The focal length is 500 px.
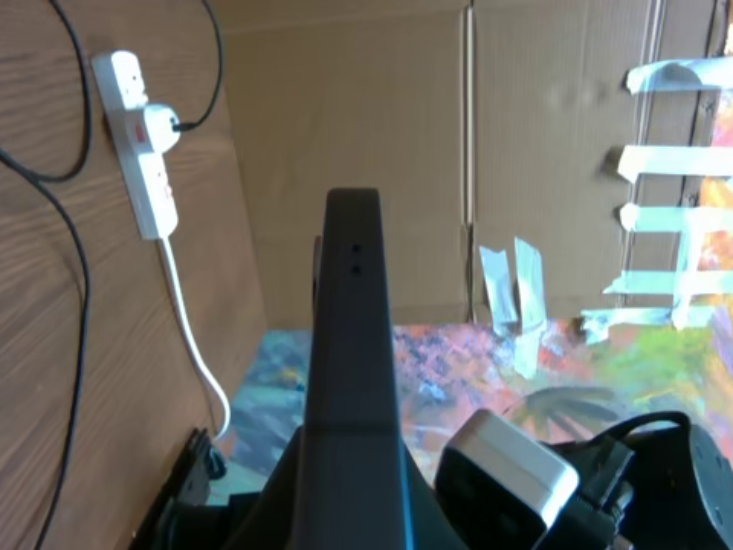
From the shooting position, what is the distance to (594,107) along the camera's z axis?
2.900ft

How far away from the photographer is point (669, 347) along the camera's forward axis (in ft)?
3.490

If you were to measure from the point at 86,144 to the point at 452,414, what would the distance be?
0.942 meters

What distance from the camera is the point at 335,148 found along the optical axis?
936 mm

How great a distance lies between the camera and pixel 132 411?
54.7 centimetres

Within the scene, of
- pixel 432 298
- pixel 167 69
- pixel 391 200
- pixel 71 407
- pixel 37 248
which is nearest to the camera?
pixel 37 248

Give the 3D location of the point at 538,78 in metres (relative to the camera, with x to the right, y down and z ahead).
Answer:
(0.300, -0.343, 0.870)

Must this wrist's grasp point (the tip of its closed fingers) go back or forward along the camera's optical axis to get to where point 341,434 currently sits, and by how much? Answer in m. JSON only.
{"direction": "back", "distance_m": 0.023}

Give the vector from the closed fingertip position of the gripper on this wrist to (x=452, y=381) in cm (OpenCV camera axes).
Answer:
(19.6, 20.5, 102.7)

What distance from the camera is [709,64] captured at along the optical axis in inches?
33.44

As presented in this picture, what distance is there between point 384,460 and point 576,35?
3.129 feet

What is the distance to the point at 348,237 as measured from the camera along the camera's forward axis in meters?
0.108

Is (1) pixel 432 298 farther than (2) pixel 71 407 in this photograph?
Yes

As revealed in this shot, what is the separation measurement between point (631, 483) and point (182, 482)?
54.4cm

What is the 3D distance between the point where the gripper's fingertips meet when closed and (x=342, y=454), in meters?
0.028

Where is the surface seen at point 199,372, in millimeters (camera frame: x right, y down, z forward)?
(-246, 142, 723)

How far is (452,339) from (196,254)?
0.584 metres

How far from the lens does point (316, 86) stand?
0.895m

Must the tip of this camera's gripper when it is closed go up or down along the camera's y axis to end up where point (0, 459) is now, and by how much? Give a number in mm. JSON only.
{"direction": "down", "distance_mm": 106}

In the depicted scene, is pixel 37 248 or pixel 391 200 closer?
pixel 37 248

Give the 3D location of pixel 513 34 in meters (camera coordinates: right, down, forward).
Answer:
(0.250, -0.409, 0.845)

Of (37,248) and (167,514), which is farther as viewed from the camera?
(167,514)

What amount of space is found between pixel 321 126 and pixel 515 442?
0.824m

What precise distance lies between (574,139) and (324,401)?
951 millimetres

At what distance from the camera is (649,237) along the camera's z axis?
97.1cm

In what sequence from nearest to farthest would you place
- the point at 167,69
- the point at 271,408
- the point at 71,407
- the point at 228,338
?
the point at 71,407 < the point at 167,69 < the point at 228,338 < the point at 271,408

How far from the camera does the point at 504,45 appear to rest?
0.853m
